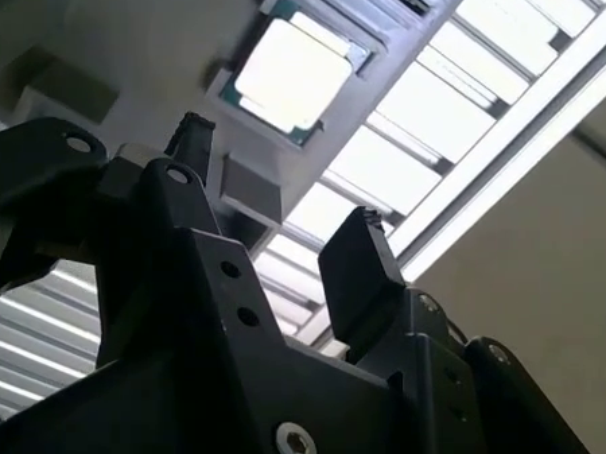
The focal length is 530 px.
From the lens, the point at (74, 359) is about 35.4 centimeters away.
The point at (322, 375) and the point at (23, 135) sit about 6.8 centimeters from each other.
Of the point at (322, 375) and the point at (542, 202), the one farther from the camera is the point at (542, 202).
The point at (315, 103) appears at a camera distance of 24.1 centimeters.
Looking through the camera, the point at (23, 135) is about 9.4 centimeters away.
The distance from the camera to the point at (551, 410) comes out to 10.7 centimeters.
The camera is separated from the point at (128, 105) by 24.9 centimeters.
